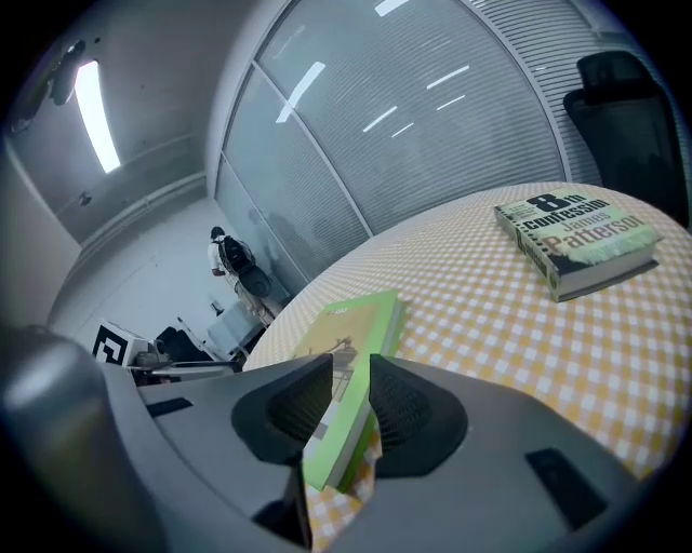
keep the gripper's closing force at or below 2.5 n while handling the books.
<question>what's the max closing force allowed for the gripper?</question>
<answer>2.5 n</answer>
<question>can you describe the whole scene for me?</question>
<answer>a fisheye view shows a two-fingered gripper by a round-edged table covered in a yellow and white checkered cloth, with a green-edged book between the fingers and a thick james patterson book further off. behind the table are glass panels with blinds and a dark mesh chair. off to the left, someone wearing a backpack stands near some equipment under a bright ceiling light.</answer>
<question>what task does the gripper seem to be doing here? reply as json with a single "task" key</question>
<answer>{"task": "reaching for or grasping a book on the table"}</answer>
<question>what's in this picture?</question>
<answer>a gripper is at a table with a checkered cloth and two books on it, in a room with glass partitions and a person in the background.</answer>
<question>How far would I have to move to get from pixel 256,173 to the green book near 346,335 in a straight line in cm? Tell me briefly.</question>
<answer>The Euclidean distance from pixel 256,173 to the green book near 346,335 measures 169.3 cm.</answer>
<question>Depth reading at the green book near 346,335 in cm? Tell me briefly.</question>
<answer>Along the camera's viewing axis, the green book near 346,335 is 20.9 cm out.</answer>
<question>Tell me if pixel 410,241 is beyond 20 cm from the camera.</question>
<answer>yes</answer>
